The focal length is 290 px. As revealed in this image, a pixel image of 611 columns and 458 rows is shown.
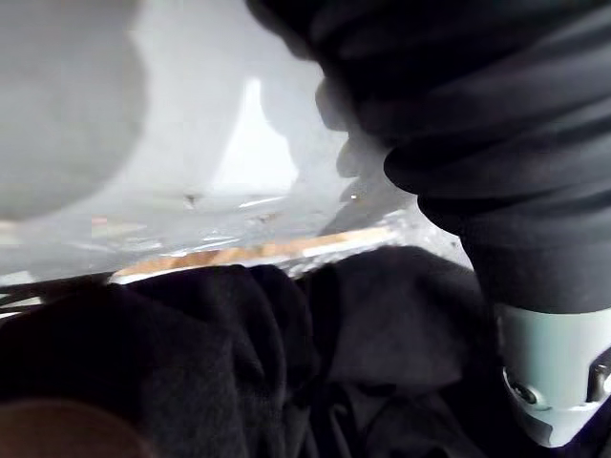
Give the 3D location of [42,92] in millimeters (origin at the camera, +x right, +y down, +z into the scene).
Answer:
(-33, -18, 34)

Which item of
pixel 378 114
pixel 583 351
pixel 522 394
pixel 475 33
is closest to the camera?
pixel 475 33

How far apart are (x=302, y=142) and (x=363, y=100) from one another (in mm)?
16

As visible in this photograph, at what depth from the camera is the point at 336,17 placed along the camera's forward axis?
46 millimetres

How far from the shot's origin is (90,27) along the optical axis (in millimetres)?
31

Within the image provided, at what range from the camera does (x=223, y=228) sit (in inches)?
3.23

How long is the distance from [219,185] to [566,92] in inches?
2.52

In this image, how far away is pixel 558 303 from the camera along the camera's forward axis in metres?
0.079

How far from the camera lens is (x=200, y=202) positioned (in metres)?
0.066

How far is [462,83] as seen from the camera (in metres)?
0.046

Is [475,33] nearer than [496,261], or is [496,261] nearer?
[475,33]

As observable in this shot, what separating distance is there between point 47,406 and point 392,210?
119mm

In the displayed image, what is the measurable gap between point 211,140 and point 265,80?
0.016 metres

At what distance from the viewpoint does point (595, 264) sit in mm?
67

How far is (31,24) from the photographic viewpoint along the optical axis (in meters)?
0.028

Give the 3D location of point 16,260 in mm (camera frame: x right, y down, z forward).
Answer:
(-63, 4, 61)

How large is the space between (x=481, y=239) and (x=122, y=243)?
0.090m

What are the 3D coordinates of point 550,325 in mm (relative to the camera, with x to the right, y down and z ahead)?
(69, 25, 85)

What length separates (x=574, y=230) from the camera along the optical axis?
6.0 centimetres

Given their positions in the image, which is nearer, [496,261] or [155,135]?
[155,135]

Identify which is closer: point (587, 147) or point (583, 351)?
point (587, 147)

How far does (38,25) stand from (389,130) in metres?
0.056

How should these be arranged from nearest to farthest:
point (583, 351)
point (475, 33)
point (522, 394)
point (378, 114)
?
point (475, 33) < point (378, 114) < point (583, 351) < point (522, 394)
